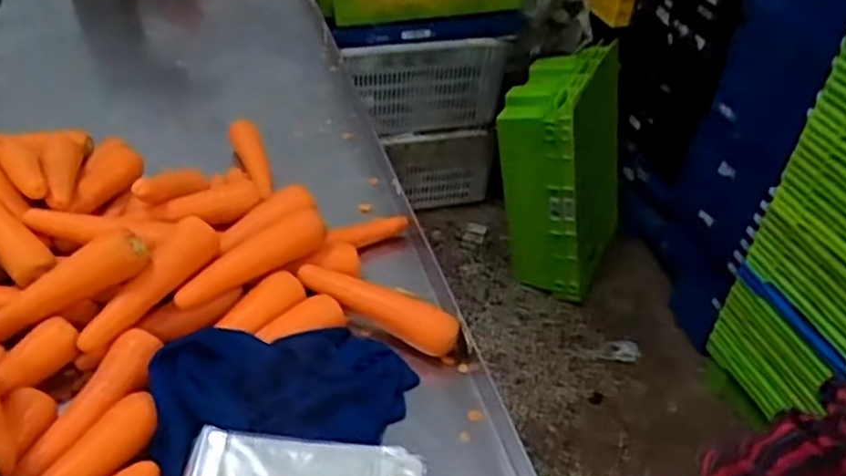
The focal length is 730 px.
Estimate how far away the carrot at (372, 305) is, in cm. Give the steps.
Edges: (301, 266), (457, 344)
True size: about 20.4 cm
Apparent size = sqrt((457 - 301)^2 + (344 - 266)^2) = 174 px
Distance from the camera = focal length * true size / apparent size = 730 * 20.4 / 174 = 85.6 cm
